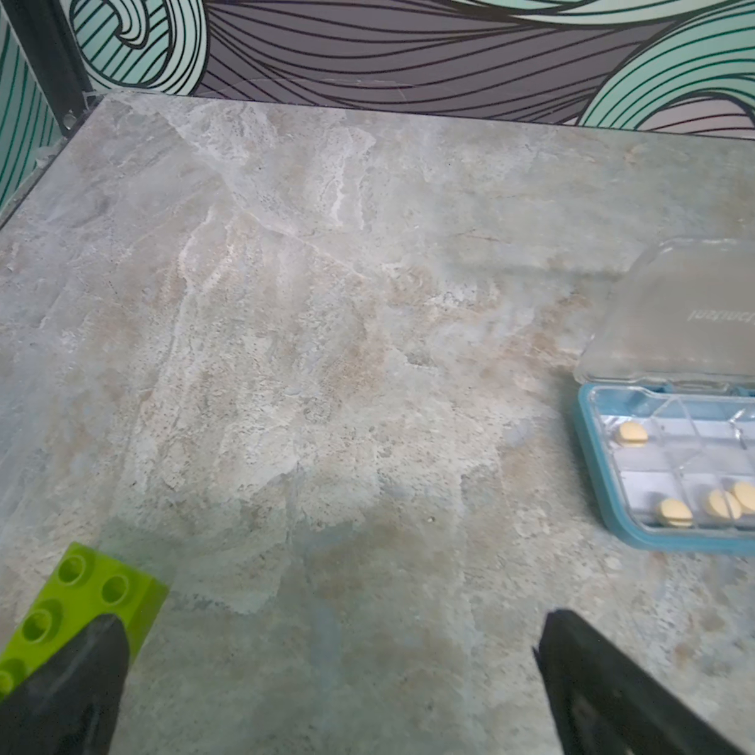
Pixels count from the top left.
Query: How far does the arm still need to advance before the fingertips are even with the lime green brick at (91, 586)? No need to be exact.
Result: Approx. 4 cm
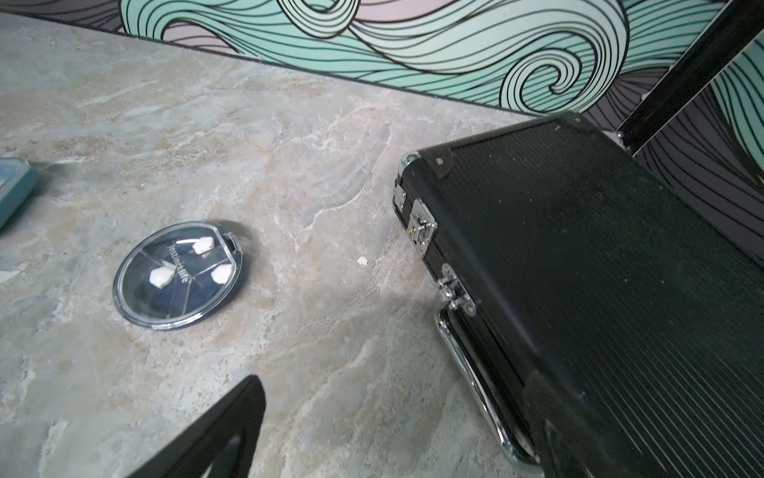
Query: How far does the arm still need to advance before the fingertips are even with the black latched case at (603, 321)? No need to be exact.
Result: Approx. 6 cm
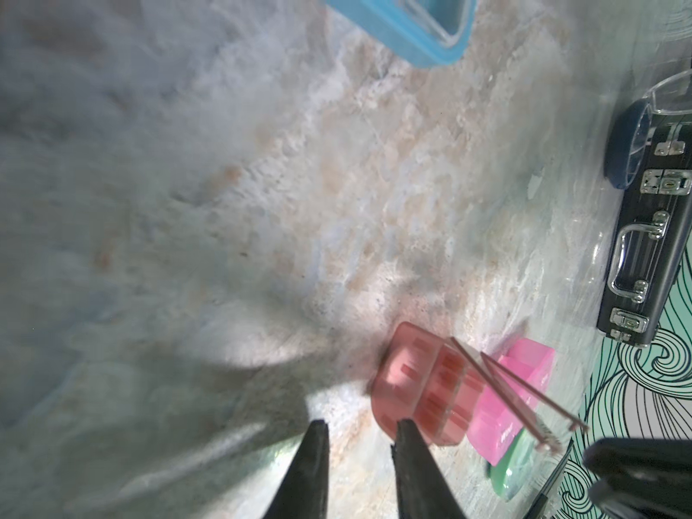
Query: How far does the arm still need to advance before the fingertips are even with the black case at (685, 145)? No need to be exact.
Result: Approx. 27 cm
